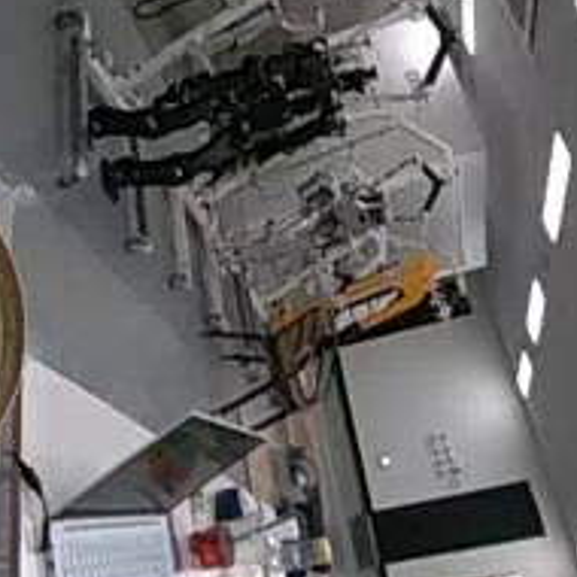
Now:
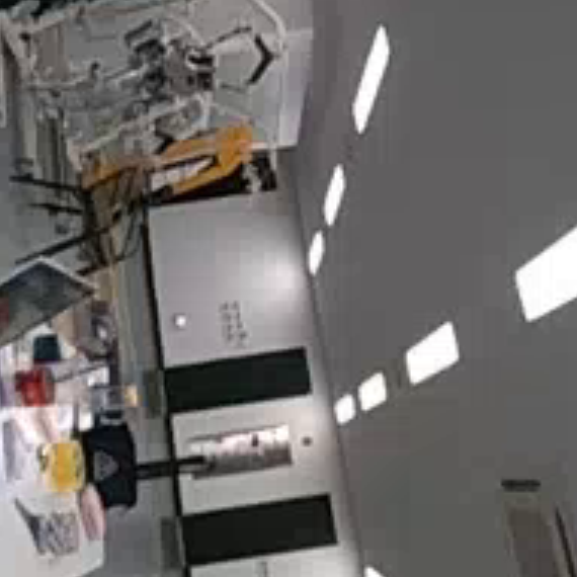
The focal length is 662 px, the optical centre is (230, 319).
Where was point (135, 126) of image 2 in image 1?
[313, 271]
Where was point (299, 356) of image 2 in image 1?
[523, 491]
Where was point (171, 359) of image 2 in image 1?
[380, 503]
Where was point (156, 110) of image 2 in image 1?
[333, 253]
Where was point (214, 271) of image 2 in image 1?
[413, 405]
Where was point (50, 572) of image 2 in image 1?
out of view
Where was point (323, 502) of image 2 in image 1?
out of view
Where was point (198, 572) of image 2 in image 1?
out of view
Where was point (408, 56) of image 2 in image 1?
out of view
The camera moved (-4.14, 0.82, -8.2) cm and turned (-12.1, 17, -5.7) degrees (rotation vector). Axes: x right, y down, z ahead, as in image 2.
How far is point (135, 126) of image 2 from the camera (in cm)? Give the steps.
Same point in image 1: (313, 271)
Lens distortion: small
Corrected for the turn = (313, 271) rotated by (12.1, -17, 5.7) degrees = (126, 123)
Shift in x = 126 − 135 = -9 px, too small to triangulate
Estimated depth ≈ 454.2 cm
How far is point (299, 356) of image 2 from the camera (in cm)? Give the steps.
Same point in image 1: (523, 491)
Lens distortion: small
Corrected for the turn = (523, 491) rotated by (12.1, -17, 5.7) degrees = (294, 355)
Shift in x = 294 − 299 = -5 px, too small to triangulate
Estimated depth ≈ 680.1 cm
